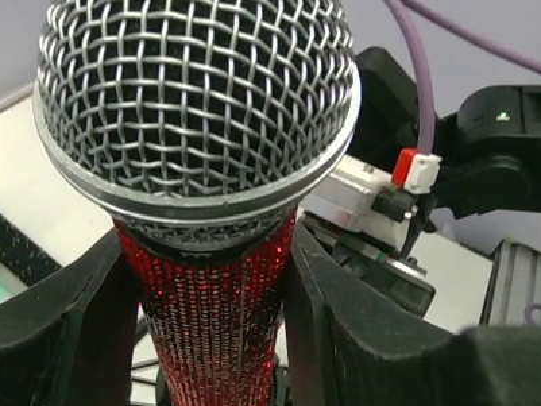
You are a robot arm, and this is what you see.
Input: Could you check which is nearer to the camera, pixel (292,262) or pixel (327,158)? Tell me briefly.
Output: Pixel (327,158) is nearer.
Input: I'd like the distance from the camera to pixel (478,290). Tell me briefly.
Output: It's 70.5 centimetres away.
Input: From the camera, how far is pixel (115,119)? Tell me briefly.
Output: Estimated at 6.8 centimetres.
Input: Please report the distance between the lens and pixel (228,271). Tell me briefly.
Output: 9.9 centimetres from the camera.
